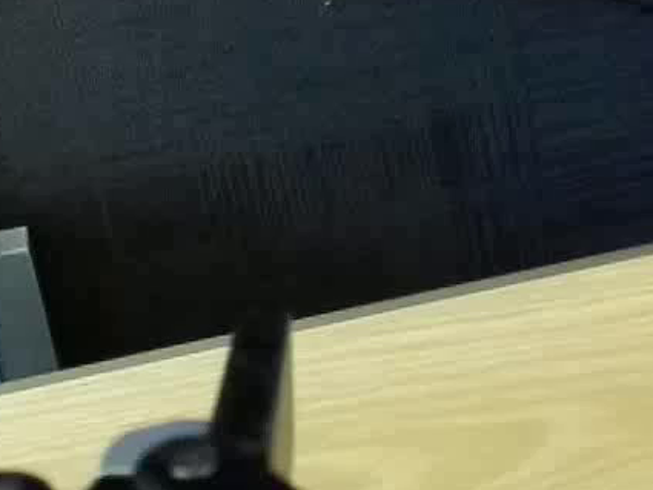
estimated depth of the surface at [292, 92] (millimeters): 1357
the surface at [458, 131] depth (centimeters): 137.6
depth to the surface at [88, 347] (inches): 55.7
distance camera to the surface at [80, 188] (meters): 1.370
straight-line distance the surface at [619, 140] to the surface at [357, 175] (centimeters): 33.2
